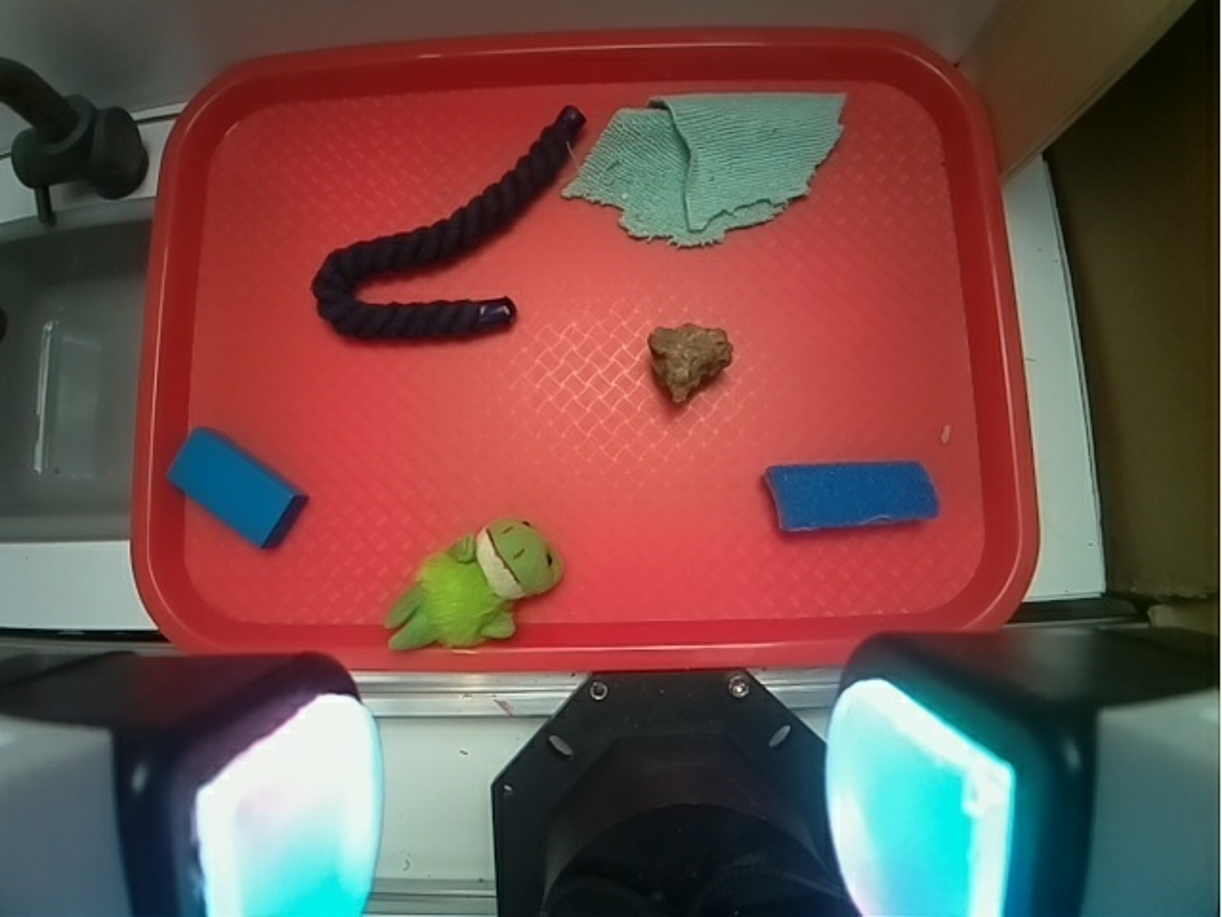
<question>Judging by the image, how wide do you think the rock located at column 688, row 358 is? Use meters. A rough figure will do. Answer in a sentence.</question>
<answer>The width of the rock located at column 688, row 358 is 0.04 m.</answer>
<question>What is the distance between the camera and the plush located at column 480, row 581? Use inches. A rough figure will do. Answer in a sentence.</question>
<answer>In this image, the depth of the plush located at column 480, row 581 is roughly 10 in.</answer>
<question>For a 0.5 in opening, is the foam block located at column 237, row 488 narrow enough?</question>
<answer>No</answer>
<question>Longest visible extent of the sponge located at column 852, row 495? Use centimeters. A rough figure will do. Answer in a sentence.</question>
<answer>The estimate for the length of the sponge located at column 852, row 495 is 8 cm.</answer>
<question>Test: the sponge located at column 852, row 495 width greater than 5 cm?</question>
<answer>No</answer>
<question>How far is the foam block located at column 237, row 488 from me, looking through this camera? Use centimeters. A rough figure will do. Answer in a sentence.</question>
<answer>The foam block located at column 237, row 488 lies at roughly 28 cm from the camera.</answer>
